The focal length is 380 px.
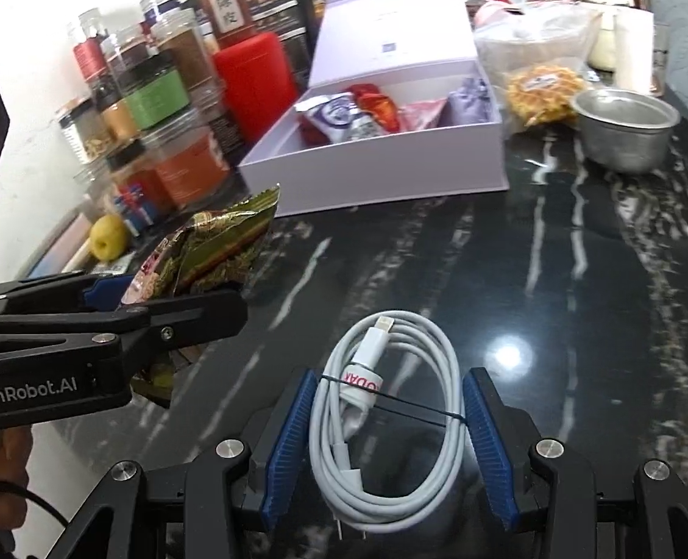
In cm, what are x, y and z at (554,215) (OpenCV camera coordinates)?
(14.9, -4.6, 23.5)

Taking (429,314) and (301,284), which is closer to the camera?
(429,314)

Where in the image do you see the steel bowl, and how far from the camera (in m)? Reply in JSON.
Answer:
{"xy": [626, 128], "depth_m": 0.201}

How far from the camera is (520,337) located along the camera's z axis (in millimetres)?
179

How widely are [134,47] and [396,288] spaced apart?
42.9 centimetres

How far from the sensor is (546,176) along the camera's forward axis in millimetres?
269

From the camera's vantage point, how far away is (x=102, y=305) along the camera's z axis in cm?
15.8

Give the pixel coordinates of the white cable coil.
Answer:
(389, 427)

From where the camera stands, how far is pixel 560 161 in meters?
0.277

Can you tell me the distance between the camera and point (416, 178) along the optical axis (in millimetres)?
284

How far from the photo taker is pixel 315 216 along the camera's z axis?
32.3cm

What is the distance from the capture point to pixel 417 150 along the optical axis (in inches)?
10.47

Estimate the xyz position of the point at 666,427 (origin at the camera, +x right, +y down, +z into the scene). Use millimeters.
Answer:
(144, 70, 114)

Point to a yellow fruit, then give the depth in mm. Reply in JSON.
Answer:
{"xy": [108, 238], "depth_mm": 382}

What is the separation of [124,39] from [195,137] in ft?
0.588

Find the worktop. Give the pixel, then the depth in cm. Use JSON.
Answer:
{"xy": [611, 323], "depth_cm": 16.3}

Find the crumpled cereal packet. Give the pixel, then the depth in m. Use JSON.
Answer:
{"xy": [209, 250], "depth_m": 0.143}

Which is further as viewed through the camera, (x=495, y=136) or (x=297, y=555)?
(x=495, y=136)

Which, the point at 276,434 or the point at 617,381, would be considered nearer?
the point at 276,434

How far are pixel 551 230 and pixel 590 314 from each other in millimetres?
75

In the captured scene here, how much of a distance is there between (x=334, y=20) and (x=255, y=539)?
0.629 meters

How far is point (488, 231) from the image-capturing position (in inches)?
9.58

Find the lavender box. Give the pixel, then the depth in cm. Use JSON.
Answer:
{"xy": [379, 164], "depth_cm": 28.3}
